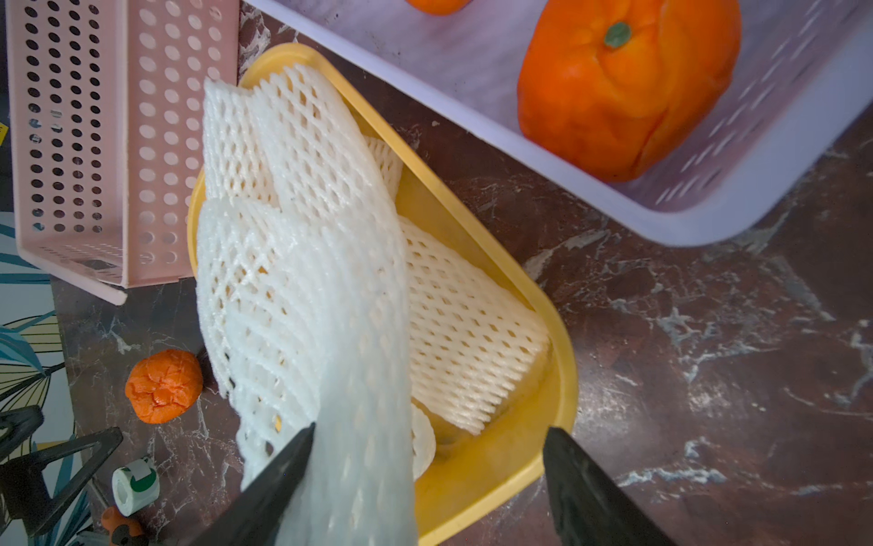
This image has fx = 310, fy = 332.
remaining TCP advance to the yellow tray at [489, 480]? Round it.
Around 0.02 m.
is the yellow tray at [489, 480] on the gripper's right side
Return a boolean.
True
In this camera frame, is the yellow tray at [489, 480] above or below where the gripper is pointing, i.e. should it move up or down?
Down.
